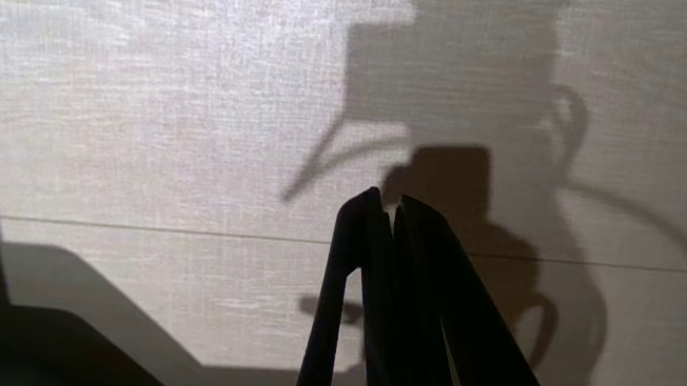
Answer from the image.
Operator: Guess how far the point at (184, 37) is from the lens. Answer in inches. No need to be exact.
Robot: 18 in
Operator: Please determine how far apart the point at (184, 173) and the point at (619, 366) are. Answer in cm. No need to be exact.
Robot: 36 cm
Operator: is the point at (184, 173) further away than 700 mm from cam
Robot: No
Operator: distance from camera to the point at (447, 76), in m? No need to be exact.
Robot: 0.45 m
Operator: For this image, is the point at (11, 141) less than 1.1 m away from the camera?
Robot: Yes
